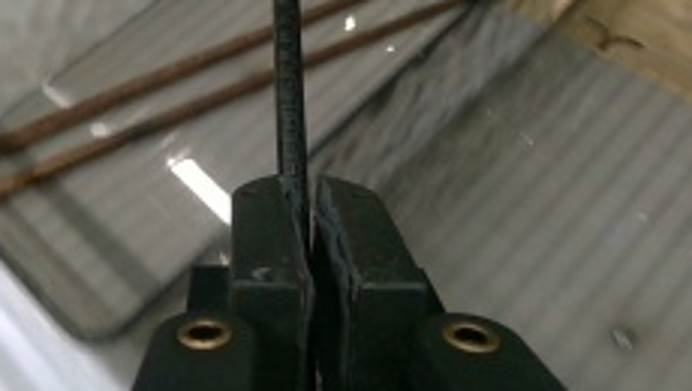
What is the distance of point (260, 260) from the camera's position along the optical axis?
0.08m

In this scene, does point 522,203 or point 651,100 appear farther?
point 651,100

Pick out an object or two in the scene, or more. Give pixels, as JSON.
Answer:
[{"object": "thin black chopstick", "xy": [287, 13]}]

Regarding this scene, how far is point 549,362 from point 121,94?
0.20 metres

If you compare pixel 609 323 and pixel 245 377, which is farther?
pixel 609 323

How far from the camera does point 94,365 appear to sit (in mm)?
224

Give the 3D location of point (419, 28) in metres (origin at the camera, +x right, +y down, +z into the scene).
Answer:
(0.032, -0.077, 0.308)

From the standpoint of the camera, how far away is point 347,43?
0.30 m

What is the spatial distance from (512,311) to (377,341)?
180 millimetres

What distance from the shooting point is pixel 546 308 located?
248 mm

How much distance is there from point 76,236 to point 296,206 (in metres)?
0.18

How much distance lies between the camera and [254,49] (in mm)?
297

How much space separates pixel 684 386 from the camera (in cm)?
23.7

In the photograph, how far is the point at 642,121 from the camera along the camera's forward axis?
0.29m

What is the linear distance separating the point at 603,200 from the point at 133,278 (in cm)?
18.3

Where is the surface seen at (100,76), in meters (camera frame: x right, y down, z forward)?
(-0.113, -0.055, 0.287)

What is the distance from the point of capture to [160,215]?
25.3 centimetres

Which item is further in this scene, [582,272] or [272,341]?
[582,272]
